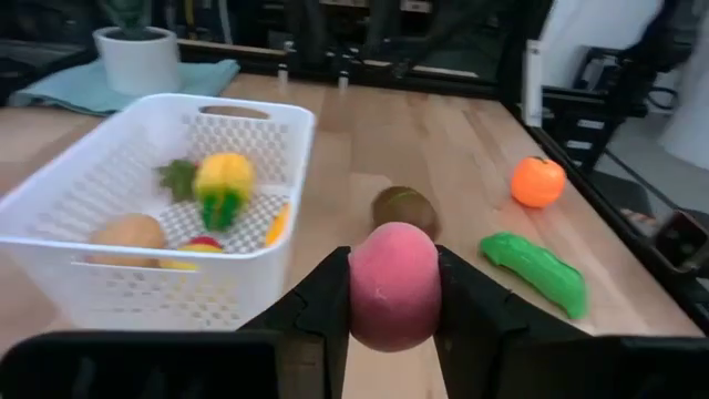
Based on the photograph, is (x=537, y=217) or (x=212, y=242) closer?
(x=212, y=242)

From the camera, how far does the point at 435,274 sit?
89mm

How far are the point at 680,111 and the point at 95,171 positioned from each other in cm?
396.1

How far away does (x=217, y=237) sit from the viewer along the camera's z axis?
0.291 m

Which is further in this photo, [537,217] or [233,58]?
[233,58]

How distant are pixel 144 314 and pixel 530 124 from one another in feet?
1.928

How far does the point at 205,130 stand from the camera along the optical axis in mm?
328

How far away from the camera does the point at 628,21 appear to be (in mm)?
2828

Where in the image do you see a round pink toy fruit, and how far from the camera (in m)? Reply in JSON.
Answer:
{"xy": [394, 285], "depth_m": 0.087}

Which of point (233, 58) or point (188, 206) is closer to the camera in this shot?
point (188, 206)

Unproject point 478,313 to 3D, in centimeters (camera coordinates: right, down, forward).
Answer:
(2.3, 2.1, 6.7)

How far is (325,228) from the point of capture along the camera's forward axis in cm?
32.2

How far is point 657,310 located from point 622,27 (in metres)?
3.524

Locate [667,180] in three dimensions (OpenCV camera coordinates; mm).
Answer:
(2123, -158, 2434)

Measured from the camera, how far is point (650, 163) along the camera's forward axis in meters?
2.629

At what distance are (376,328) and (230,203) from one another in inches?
9.26

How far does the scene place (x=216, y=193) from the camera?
0.294m

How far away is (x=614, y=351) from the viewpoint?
0.035m
